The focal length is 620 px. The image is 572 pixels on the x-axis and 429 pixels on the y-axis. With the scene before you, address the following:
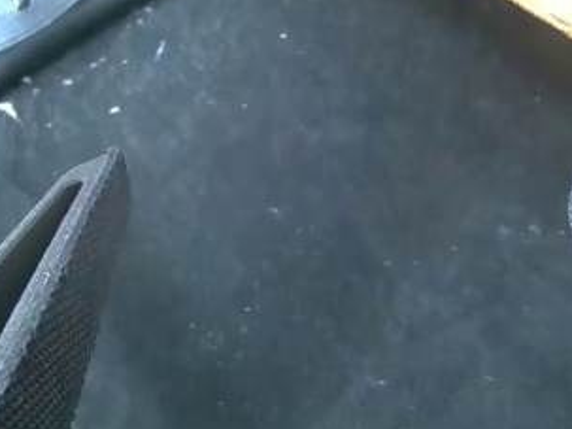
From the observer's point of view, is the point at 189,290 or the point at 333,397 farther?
the point at 189,290

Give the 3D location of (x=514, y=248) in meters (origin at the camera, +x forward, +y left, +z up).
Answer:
(0.269, -0.101, -0.015)

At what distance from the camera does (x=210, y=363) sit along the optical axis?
0.31 meters

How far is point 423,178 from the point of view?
28.2 centimetres

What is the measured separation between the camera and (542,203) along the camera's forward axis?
0.27 meters

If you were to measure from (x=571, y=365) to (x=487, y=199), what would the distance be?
0.261ft

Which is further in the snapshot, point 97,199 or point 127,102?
point 127,102

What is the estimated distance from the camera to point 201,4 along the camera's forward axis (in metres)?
0.32

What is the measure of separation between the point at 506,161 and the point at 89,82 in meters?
0.22

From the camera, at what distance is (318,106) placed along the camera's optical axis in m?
0.30

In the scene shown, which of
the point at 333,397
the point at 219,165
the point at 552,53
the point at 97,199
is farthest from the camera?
the point at 219,165

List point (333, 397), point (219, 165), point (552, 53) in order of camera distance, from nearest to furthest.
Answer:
point (552, 53) → point (333, 397) → point (219, 165)

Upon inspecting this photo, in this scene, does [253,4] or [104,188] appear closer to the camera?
[104,188]

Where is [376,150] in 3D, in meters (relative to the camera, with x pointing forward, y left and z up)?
(0.290, -0.043, 0.030)

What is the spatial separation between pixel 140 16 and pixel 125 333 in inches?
6.67

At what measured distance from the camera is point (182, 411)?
31.6 centimetres

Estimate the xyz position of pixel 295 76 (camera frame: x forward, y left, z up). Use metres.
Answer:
(0.303, -0.005, 0.068)

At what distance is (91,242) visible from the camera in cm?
11.0

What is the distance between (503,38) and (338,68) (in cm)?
7.7

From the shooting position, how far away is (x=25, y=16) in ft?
1.05

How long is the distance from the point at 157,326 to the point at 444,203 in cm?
15.9

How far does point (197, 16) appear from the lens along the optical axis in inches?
12.61

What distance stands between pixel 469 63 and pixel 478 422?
16.2 cm
